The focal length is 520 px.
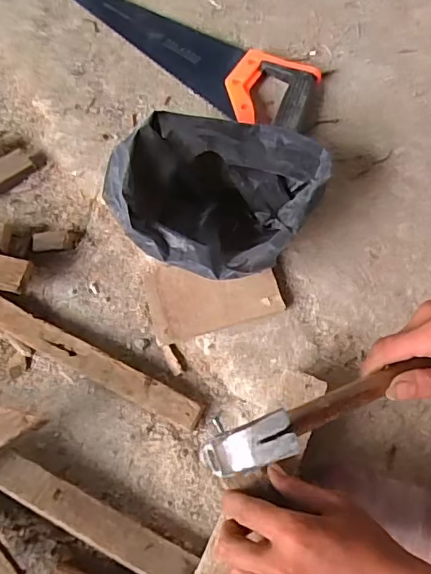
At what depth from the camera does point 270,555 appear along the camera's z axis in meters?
0.35

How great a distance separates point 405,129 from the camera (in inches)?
23.82

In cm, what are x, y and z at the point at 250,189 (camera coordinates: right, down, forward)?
(3.9, -10.3, 54.2)

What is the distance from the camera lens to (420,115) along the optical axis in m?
0.61

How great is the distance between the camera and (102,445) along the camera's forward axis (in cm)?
51.5

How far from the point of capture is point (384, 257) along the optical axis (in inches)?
21.39

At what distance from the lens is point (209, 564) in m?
0.41

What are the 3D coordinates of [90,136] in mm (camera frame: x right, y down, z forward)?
(-143, -178, 624)

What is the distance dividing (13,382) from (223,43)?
48.6 cm

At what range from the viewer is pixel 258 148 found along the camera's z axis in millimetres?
517

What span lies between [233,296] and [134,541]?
23.2cm

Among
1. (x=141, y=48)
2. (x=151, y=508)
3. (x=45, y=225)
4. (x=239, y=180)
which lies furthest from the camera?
(x=141, y=48)

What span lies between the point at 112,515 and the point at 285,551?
180 mm

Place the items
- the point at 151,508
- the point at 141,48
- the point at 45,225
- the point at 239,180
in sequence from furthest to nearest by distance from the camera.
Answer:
the point at 141,48
the point at 45,225
the point at 239,180
the point at 151,508

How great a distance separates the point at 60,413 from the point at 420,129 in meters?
0.51

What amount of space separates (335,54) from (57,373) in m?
0.52

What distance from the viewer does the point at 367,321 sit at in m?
0.52

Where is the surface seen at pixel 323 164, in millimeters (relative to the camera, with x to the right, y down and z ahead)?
(111, -126, 516)

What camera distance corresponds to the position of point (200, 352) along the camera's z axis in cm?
53.1

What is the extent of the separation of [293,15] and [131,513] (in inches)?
24.66

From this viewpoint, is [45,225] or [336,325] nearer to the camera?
[336,325]

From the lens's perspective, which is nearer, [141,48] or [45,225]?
[45,225]

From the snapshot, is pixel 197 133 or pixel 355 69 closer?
pixel 197 133
